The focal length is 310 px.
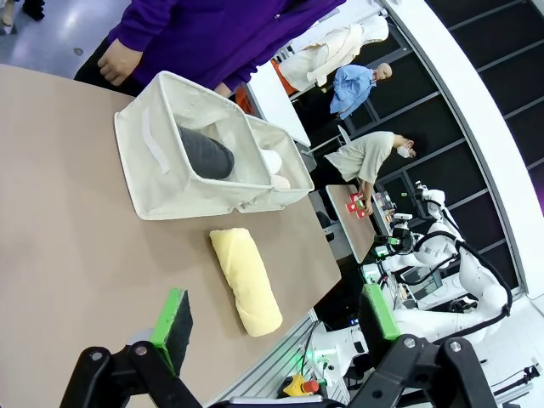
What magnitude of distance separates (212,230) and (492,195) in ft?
12.529

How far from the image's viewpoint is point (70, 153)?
1.307ft

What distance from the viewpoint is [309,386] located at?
2.562 ft

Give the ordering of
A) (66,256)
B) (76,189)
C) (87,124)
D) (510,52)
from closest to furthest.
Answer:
(66,256) < (76,189) < (87,124) < (510,52)

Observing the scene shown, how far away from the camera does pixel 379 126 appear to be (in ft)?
12.861

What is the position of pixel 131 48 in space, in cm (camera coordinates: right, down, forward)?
(-27.1, -31.1, 50.0)

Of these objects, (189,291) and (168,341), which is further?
(189,291)

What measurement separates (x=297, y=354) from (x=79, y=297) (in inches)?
32.29

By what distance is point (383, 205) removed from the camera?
3.967m

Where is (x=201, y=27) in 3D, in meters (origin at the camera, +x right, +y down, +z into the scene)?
(-0.148, -0.382, 0.561)

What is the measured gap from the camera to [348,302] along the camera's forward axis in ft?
6.865

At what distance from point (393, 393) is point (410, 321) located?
94.6cm

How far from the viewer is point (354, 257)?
207.0 cm

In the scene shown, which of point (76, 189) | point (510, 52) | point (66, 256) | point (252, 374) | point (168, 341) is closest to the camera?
point (168, 341)

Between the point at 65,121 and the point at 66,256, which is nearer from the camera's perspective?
the point at 66,256

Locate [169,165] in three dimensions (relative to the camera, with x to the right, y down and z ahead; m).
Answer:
(-0.154, -0.066, 0.448)

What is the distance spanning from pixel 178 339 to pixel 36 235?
1.050 feet

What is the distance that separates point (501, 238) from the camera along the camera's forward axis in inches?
124.22

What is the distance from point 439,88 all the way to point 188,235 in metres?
4.005

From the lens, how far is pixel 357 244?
206.9cm

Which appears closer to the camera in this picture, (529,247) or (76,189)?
(76,189)

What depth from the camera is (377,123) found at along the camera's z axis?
154.90 inches

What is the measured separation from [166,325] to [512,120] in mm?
4220
